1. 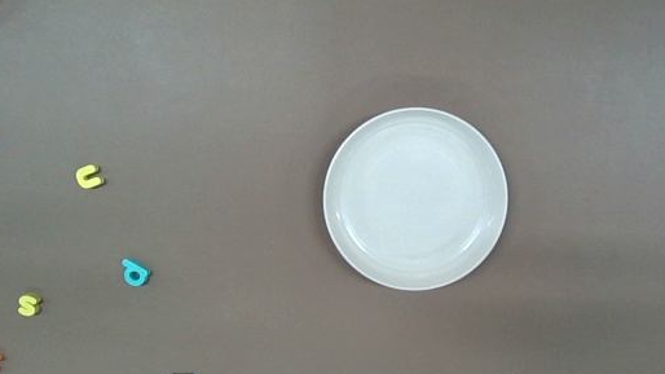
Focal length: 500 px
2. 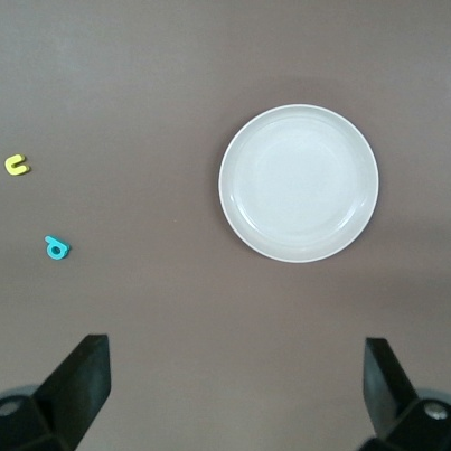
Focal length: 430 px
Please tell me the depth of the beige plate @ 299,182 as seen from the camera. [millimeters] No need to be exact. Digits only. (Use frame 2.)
556
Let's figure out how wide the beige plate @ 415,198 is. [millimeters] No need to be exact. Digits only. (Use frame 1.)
199
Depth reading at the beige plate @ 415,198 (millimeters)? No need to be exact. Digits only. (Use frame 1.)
556
